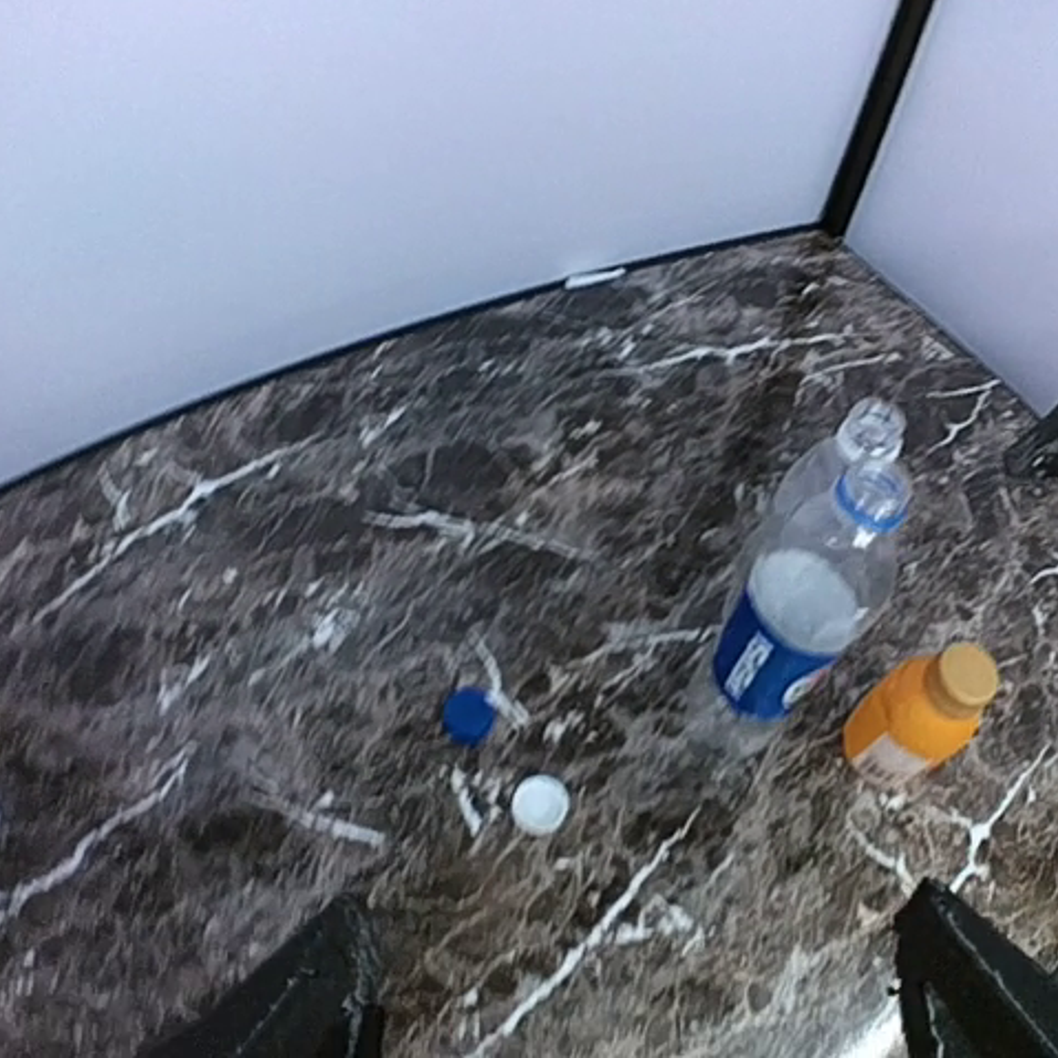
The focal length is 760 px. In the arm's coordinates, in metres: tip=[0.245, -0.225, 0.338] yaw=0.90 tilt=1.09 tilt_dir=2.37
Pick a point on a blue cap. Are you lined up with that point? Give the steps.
Blue cap: at (469, 716)
Spot straight below the gripper: (524, 1007)
Offset right in the image ≈ -0.041 m
Offset up in the image ≈ 0.167 m
Image right, in the arm's axes = (cos(yaw), sin(yaw)) = (cos(0.90), sin(0.90)) = (0.622, 0.783)
Image up, in the arm's axes = (-sin(yaw), cos(yaw)) = (-0.783, 0.622)
Move = offset right × image right + offset up × image up = -0.041 × (0.622, 0.783) + 0.167 × (-0.783, 0.622) = (-0.156, 0.072) m
Goal = tip + move = (0.245, -0.225) + (-0.156, 0.072) = (0.089, -0.153) m
Length of the move = √((-0.156)² + 0.072²) = 0.172 m
Lined up (within 0.02 m)? 0.172 ≥ 0.02, so no
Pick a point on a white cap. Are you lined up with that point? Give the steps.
White cap: at (542, 798)
Spot straight below the gripper: (524, 1007)
Offset right in the image ≈ 0.005 m
Offset up in the image ≈ 0.119 m
Image right, in the arm's axes = (cos(yaw), sin(yaw)) = (cos(0.90), sin(0.90)) = (0.622, 0.783)
Image up, in the arm's axes = (-sin(yaw), cos(yaw)) = (-0.783, 0.622)
Move = offset right × image right + offset up × image up = 0.005 × (0.622, 0.783) + 0.119 × (-0.783, 0.622) = (-0.090, 0.078) m
Goal = tip + move = (0.245, -0.225) + (-0.090, 0.078) = (0.155, -0.147) m
Length of the move = √((-0.090)² + 0.078²) = 0.119 m
Lined up (within 0.02 m)? 0.119 ≥ 0.02, so no
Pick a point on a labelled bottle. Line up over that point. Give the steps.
Labelled bottle: at (822, 573)
Spot straight below the gripper: (524, 1007)
Offset right in the image ≈ 0.107 m
Offset up in the image ≈ 0.165 m
Image right, in the arm's axes = (cos(yaw), sin(yaw)) = (cos(0.90), sin(0.90)) = (0.622, 0.783)
Image up, in the arm's axes = (-sin(yaw), cos(yaw)) = (-0.783, 0.622)
Move = offset right × image right + offset up × image up = 0.107 × (0.622, 0.783) + 0.165 × (-0.783, 0.622) = (-0.063, 0.186) m
Goal = tip + move = (0.245, -0.225) + (-0.063, 0.186) = (0.182, -0.039) m
Length of the move = √((-0.063)² + 0.186²) = 0.196 m
Lined up before the move (within 0.02 m)? 0.196 ≥ 0.02, so no
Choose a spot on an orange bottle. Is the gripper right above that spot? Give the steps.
Orange bottle: at (915, 721)
Spot straight below the gripper: (524, 1007)
Offset right in the image ≈ 0.203 m
Offset up in the image ≈ 0.143 m
Image right, in the arm's axes = (cos(yaw), sin(yaw)) = (cos(0.90), sin(0.90)) = (0.622, 0.783)
Image up, in the arm's axes = (-sin(yaw), cos(yaw)) = (-0.783, 0.622)
Move = offset right × image right + offset up × image up = 0.203 × (0.622, 0.783) + 0.143 × (-0.783, 0.622) = (0.014, 0.248) m
Goal = tip + move = (0.245, -0.225) + (0.014, 0.248) = (0.259, 0.023) m
Length of the move = √(0.014² + 0.248²) = 0.248 m
Lined up (within 0.02 m)? 0.248 ≥ 0.02, so no
